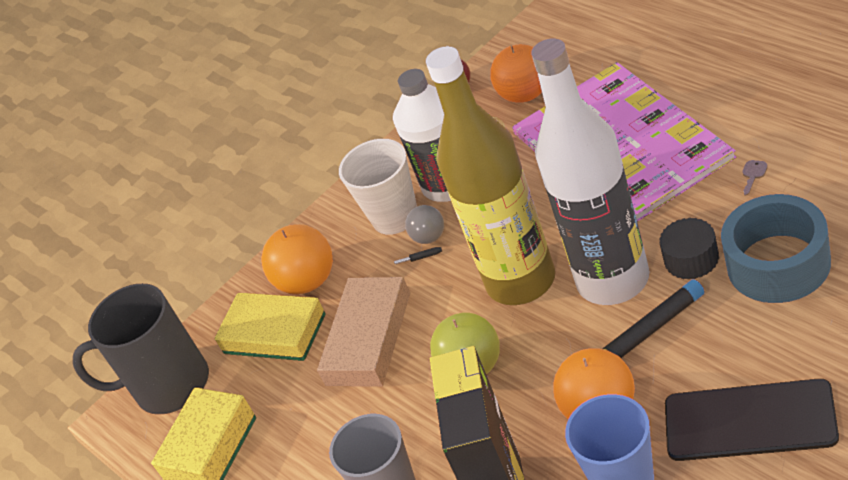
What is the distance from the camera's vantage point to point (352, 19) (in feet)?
10.006

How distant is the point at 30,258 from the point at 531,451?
1.787m

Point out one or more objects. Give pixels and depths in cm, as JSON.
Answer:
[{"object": "cup", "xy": [387, 195], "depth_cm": 146.4}]

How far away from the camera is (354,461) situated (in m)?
1.237

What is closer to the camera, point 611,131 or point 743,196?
point 611,131

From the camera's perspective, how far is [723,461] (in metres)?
1.194

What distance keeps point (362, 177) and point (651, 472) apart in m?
0.519

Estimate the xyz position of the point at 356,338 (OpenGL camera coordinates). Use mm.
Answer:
(-69, -101, -1383)

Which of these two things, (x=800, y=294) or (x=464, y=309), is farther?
(x=464, y=309)

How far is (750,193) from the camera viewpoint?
140.4 cm

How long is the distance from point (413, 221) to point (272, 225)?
3.985 ft

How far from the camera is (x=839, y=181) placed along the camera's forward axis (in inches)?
54.35

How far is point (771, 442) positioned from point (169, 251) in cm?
170.6

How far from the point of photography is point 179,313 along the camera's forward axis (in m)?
2.547

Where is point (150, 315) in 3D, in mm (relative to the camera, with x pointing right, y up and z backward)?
(-291, -80, -1438)

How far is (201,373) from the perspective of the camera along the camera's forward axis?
56.34 inches

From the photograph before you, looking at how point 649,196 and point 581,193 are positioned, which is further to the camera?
point 649,196

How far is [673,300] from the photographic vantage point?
131.2cm
